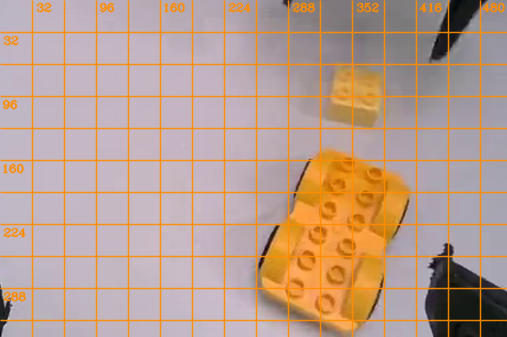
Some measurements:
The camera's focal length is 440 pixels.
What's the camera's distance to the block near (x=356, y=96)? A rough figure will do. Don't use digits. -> Twenty-nine centimetres.
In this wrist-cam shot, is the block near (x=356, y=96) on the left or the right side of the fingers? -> Right.
